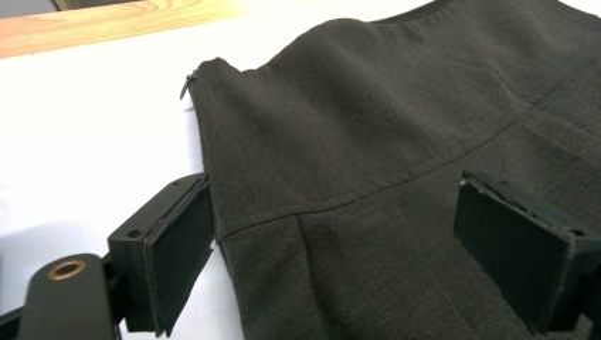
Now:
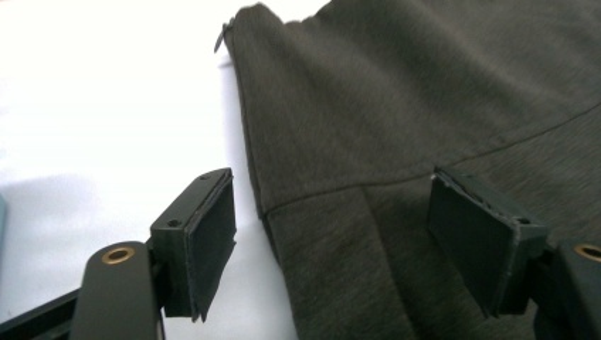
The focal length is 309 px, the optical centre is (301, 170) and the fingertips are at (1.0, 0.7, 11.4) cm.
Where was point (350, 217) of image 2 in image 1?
[285, 241]
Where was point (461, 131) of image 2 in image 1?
[380, 165]
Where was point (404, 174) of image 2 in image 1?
[332, 204]
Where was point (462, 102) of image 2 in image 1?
[383, 141]
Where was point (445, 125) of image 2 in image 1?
[369, 161]
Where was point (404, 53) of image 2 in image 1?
[338, 99]
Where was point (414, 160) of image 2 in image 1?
[342, 191]
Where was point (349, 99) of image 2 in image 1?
[290, 141]
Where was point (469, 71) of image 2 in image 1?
[388, 115]
